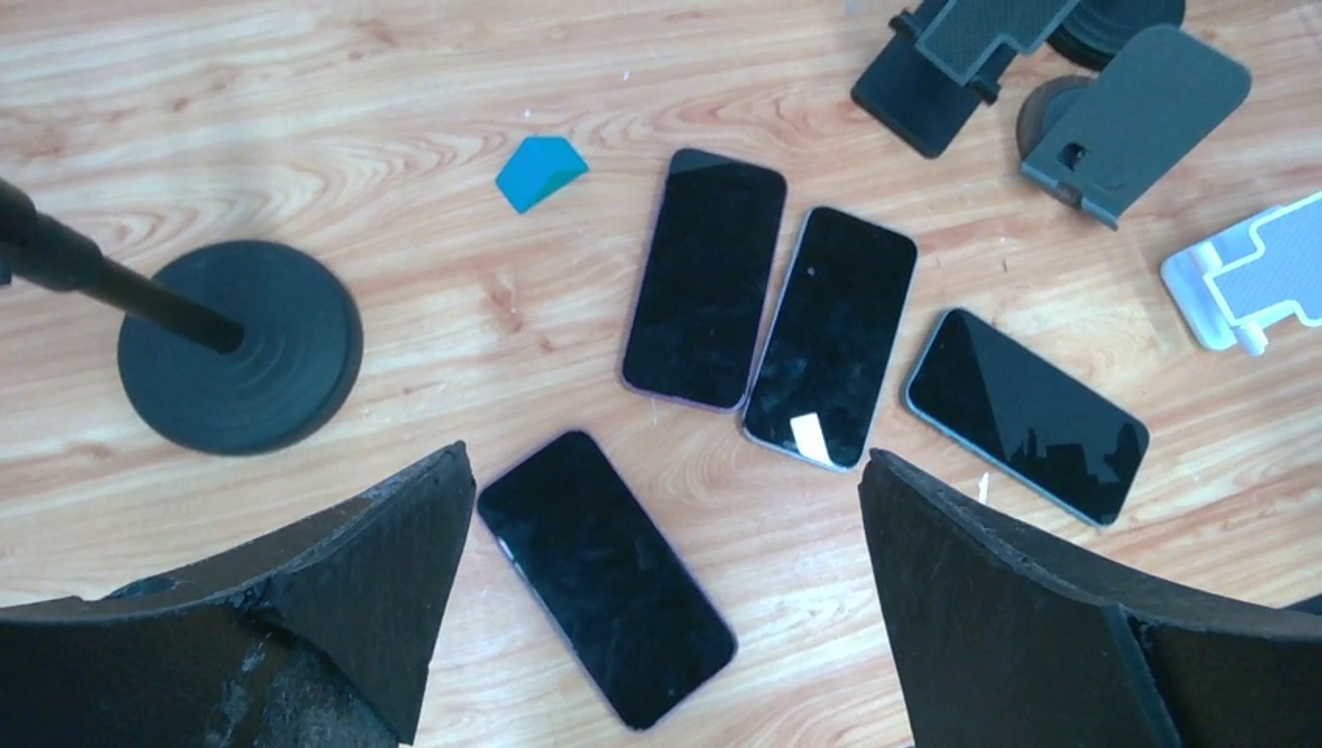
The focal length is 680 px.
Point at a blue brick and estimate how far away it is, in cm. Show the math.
Position in the image: (547, 164)
Endpoints: (501, 191), (570, 145)
Span in pixels = √((570 − 501)² + (191 − 145)²) = 83 px
Physical span ≈ 4.7 cm
Distance = focal length × physical span / span in pixels = 680 × 4.7 / 83 = 38.5 cm
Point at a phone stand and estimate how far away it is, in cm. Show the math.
Position in the image: (1241, 279)
Endpoints: (1237, 225), (1281, 320)
Span in pixels = √((1281 − 1237)² + (320 − 225)²) = 105 px
Physical span ≈ 5.8 cm
Distance = focal length × physical span / span in pixels = 680 × 5.8 / 105 = 37.6 cm
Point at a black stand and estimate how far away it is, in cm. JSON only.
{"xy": [240, 334], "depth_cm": 32.8}
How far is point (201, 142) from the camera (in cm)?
36.5
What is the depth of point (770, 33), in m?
0.424
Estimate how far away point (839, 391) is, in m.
0.378
